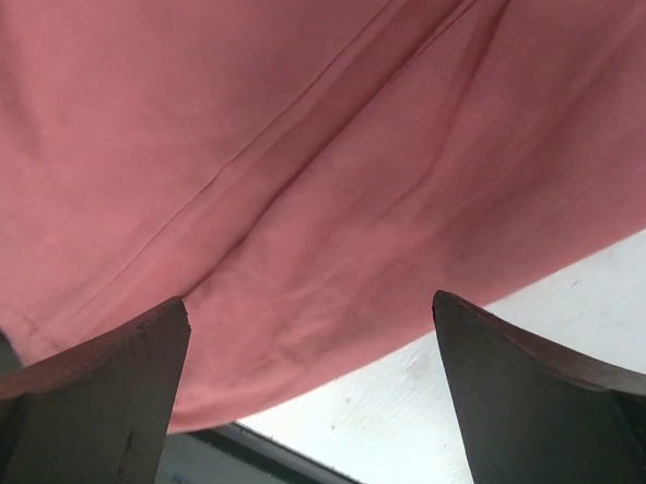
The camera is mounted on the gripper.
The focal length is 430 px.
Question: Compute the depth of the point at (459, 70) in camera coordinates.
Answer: The point at (459, 70) sits about 13.7 cm away.

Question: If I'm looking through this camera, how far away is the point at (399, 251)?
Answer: 18.0 cm.

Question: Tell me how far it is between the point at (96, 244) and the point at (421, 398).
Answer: ~18.7 cm

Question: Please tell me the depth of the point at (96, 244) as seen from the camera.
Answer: Somewhere near 21.5 cm.

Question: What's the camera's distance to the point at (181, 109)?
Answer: I'd say 16.8 cm.

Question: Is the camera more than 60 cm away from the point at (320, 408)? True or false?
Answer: False.

